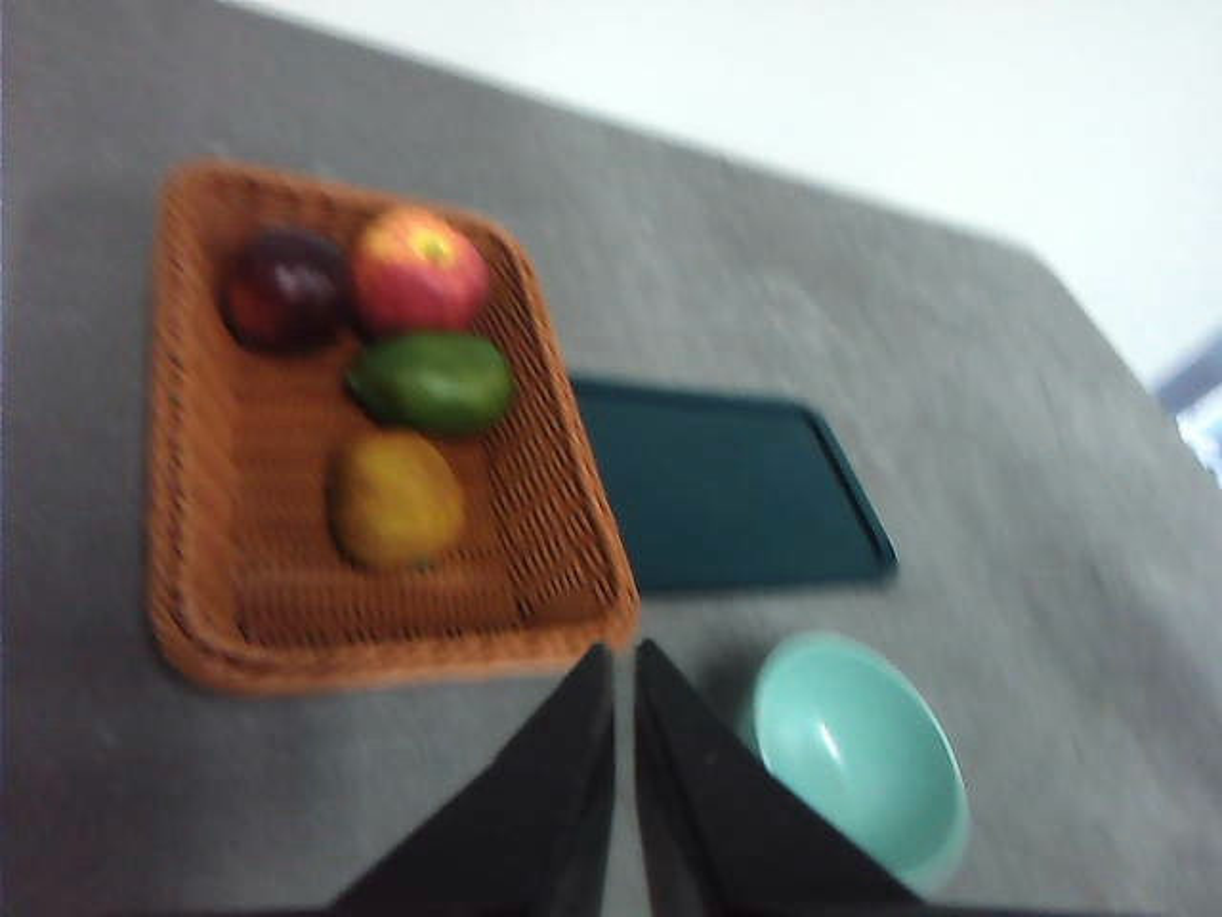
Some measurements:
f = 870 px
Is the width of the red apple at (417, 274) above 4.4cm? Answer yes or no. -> Yes.
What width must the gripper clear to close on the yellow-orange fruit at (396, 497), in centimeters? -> That'd be about 5.9cm.
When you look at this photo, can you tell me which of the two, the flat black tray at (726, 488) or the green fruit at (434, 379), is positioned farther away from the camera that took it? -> The flat black tray is deeper.
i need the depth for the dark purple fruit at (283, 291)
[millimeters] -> 413mm.
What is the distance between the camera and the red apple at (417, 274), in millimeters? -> Somewhere near 445mm.
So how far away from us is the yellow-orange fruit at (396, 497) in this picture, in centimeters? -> It's roughly 37.7cm from the lens.
